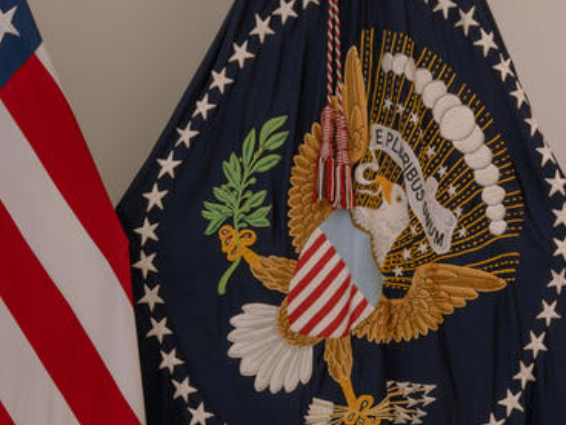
the ring of white stars further than 400 centimetres from cam
Return a boolean. False
the embroidered eagle at pixel column 342, row 285 further than 100 centimetres from cam
Return a boolean. True
the striped shield at pixel column 332, row 281 further than 150 centimetres from cam
Return a boolean. True
